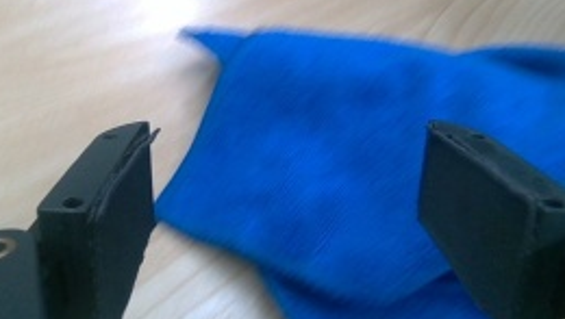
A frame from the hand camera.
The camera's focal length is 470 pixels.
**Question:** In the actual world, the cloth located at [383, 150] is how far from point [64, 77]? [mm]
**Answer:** Somewhere around 148 millimetres.

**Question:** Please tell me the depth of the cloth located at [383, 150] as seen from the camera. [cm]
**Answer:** About 18.3 centimetres.

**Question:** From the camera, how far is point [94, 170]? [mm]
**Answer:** It's 77 millimetres away.

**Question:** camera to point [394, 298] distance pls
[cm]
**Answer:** It's about 16.0 centimetres away.

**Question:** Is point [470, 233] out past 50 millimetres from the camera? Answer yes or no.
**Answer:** Yes

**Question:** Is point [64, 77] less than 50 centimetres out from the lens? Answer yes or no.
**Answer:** Yes

